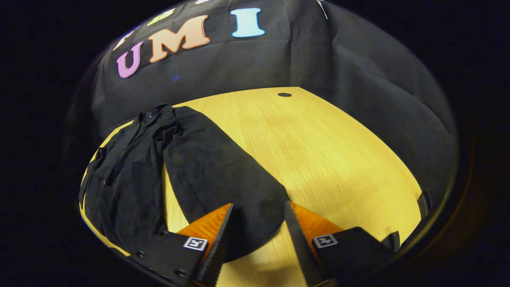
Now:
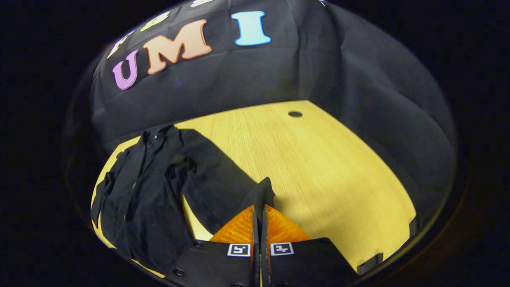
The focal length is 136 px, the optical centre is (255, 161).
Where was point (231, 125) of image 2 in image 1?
[222, 102]
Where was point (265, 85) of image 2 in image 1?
[258, 72]
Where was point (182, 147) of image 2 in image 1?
[174, 117]
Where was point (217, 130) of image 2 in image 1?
[209, 108]
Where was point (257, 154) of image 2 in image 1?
[242, 119]
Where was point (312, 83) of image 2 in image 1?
[304, 71]
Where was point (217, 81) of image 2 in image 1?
[212, 68]
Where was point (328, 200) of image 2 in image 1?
[315, 155]
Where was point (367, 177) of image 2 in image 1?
[357, 142]
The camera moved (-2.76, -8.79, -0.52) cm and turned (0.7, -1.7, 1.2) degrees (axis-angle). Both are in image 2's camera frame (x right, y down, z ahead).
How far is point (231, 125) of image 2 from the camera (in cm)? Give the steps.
Same point in image 1: (222, 102)
Lens distortion: too large to triangulate
Estimated depth ≈ 43.5 cm
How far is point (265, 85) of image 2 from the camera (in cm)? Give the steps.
Same point in image 1: (258, 72)
Lens distortion: too large to triangulate
Estimated depth ≈ 55.0 cm
